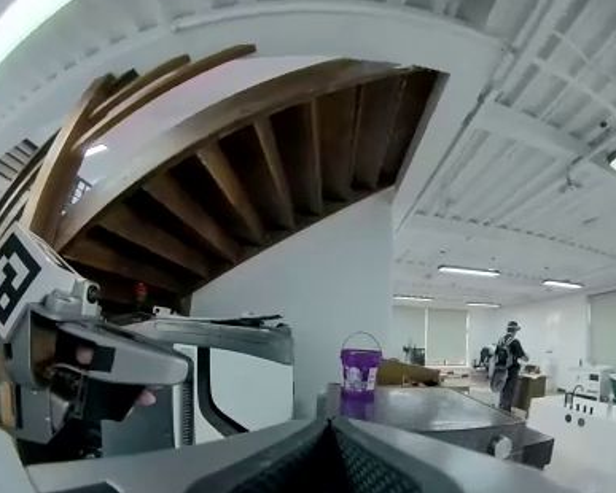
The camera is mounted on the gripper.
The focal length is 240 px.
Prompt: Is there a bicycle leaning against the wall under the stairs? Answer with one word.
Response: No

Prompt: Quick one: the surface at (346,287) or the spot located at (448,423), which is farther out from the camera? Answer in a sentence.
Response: Looking at the spot located at (448,423) and the surface at (346,287), the one further back is the surface at (346,287).

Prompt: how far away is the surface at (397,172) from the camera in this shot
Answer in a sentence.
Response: Measured from the camera, the surface at (397,172) is 2.12 meters away.

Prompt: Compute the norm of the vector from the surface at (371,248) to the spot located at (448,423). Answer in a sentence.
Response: The vector from the surface at (371,248) to the spot located at (448,423) has a length of 1.73 meters.

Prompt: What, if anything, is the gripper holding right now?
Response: The gripper doesn't appear to be holding anything.

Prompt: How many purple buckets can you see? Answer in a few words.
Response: One purple bucket

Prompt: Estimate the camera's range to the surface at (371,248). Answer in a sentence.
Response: Measured from the camera, the surface at (371,248) is 2.11 meters away.

